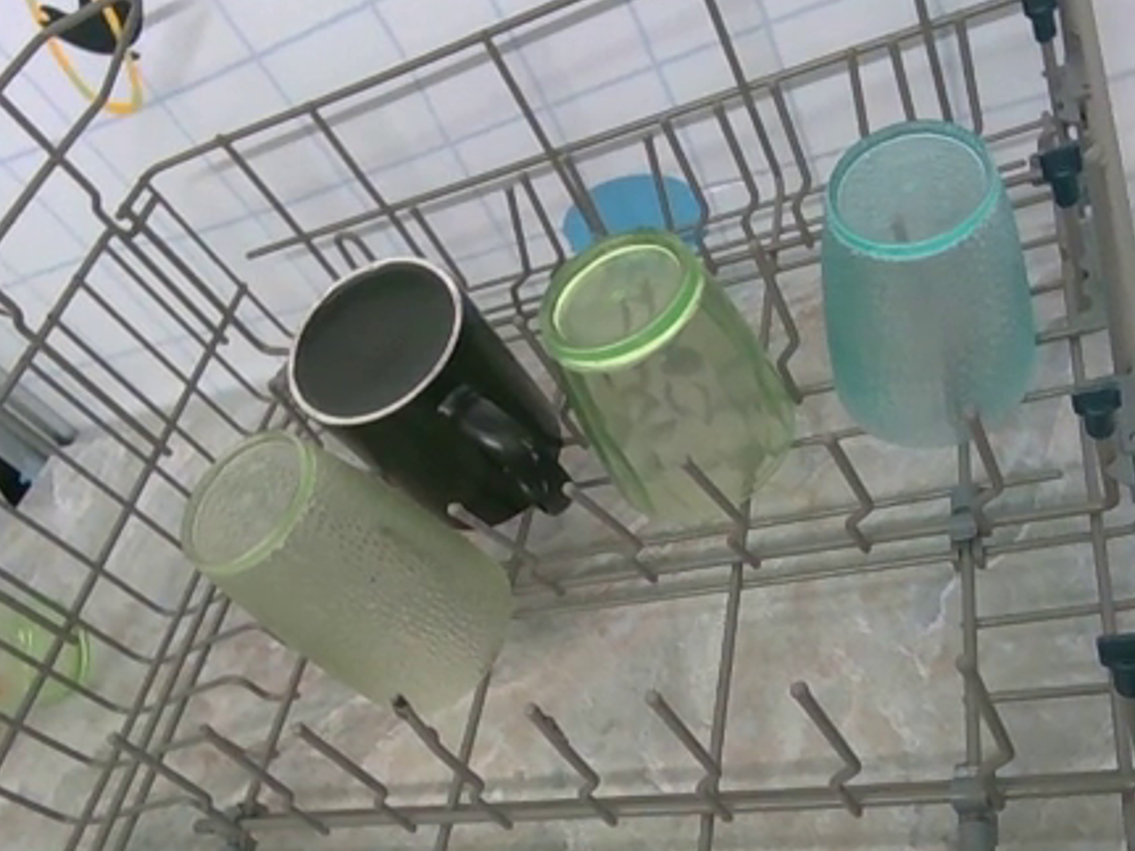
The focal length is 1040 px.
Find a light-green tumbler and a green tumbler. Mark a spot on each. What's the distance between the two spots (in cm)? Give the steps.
Light-green tumbler: at (343, 570), depth ≈ 36.2 cm
Green tumbler: at (664, 378), depth ≈ 36.6 cm
Gap across the image ≈ 13.2 cm
Depth gap = 36.6 − 36.2 = 0.4 cm
Straight-line distance = √(gap across the image² + depth gap²) = √(13.2² + 0.4²) = 13.2 cm
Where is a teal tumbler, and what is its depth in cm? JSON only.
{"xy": [928, 283], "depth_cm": 31.9}
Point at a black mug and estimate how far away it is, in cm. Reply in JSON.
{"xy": [412, 385], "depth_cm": 39.7}
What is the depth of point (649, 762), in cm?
41.1
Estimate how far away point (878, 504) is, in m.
0.426
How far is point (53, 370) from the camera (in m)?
0.803
